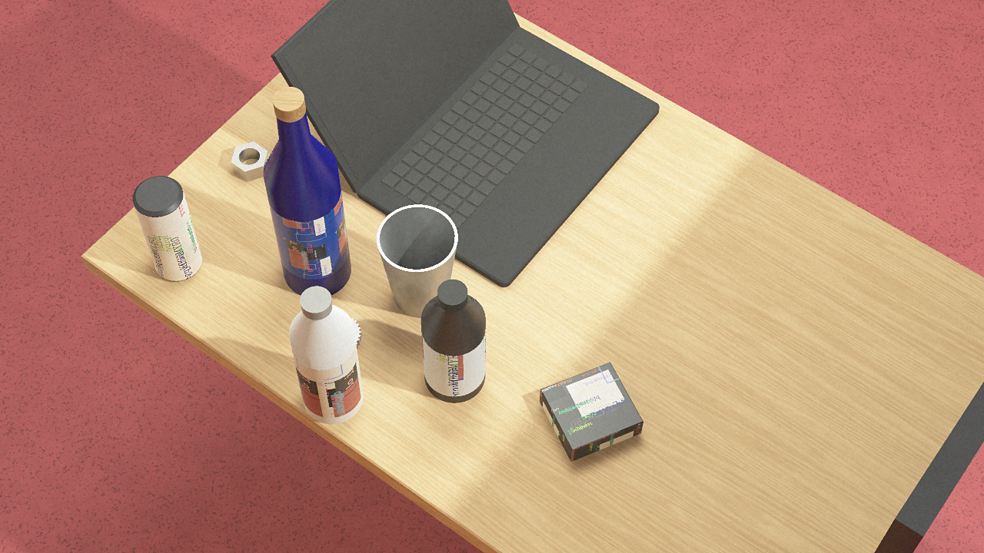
Measured from the camera, the laptop at pixel (461, 118) is 1.75 meters away.
From the lens, the bottle at pixel (453, 343) is about 1.46 meters away.
Along the camera's viewing axis, the can at pixel (167, 227) is 1.55 meters out.
From where the picture was taken, the spot at pixel (205, 134) is about 2.55 meters away.
Seen from the camera, the spot at pixel (354, 64) lies at a depth of 1.66 meters.
From the viewpoint of this photo, the spot at pixel (618, 60) is 2.65 meters away.
The spot at pixel (360, 41) appears at a camera distance of 1.66 meters.
